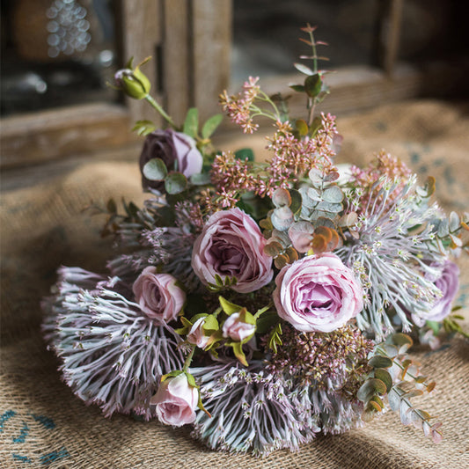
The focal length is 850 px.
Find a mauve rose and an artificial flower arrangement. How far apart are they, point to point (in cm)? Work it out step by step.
Mauve rose: pixel (318, 294), depth ≈ 60.1 cm
Artificial flower arrangement: pixel (261, 282), depth ≈ 61.9 cm
Difference across the image ≈ 4.0 cm
Depth difference = 61.9 − 60.1 = 1.8 cm
Distance = √(difference across the image² + depth difference²) = √(4.0² + 1.8²) = 4.4 cm
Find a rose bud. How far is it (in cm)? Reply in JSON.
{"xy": [171, 155], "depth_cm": 70.3}
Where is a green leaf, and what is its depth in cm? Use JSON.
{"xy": [191, 122], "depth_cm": 72.9}
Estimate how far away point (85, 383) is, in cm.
66.1
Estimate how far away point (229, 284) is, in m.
0.613
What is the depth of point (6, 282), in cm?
83.1
